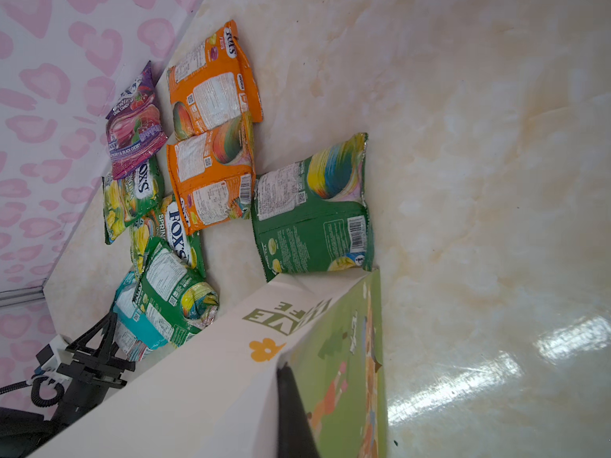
Q1. Answer this for the image: the spot at pixel (395, 445) closer to the camera than the spot at pixel (583, 334)?
a. Yes b. No
A1. b. No

Q2. Answer this for the image: the spot at pixel (530, 349) closer to the camera than the spot at pixel (290, 11)?
a. No b. Yes
A2. b. Yes

Q3. Answer this for the image: the spot at pixel (229, 220) closer to the camera than the spot at pixel (287, 203)?
a. Yes b. No
A3. b. No

